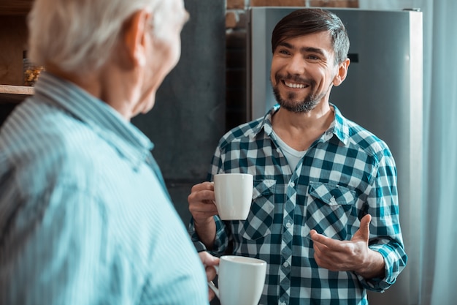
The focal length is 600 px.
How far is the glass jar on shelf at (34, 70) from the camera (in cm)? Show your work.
Edge pixels: (25, 50), (26, 85)
Actual span ≈ 9.3 cm
Apparent span = √((26 - 25)² + (85 - 50)²) = 35 px
Depth = focal length × actual span / apparent span = 600 × 9.3 / 35 = 159.4 cm
